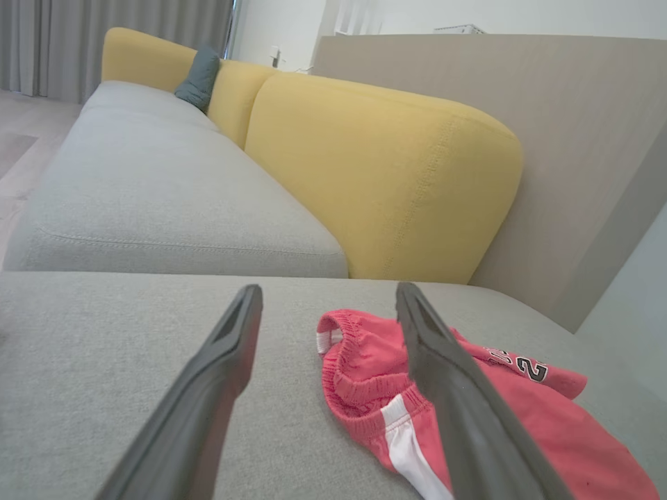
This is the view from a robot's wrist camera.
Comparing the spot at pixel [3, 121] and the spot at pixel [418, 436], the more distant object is the spot at pixel [3, 121].
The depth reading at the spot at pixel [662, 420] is 418 millimetres.
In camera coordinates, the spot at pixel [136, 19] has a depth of 2782 millimetres.
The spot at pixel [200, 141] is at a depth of 1108 millimetres.
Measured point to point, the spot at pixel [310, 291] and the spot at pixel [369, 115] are 518 millimetres apart.
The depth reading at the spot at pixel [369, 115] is 790 millimetres.
